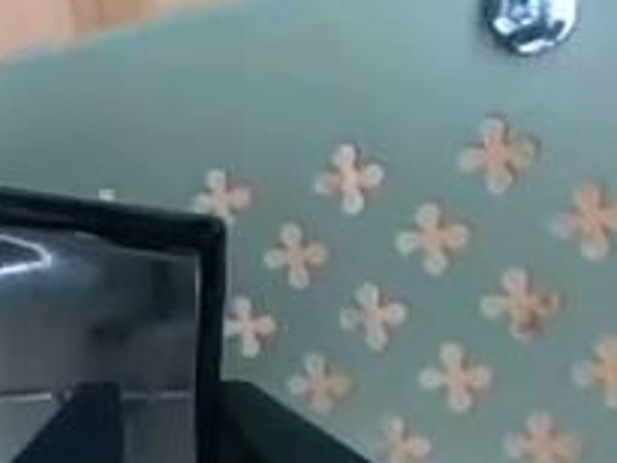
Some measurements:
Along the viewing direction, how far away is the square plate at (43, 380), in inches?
about 4.7 in

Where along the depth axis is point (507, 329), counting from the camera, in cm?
about 11.1 cm

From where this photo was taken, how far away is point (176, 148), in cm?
about 12.1 cm

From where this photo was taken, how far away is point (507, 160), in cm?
about 10.8 cm

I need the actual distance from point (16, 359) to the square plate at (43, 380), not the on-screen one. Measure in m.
about 0.005 m

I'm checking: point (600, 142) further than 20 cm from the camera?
no

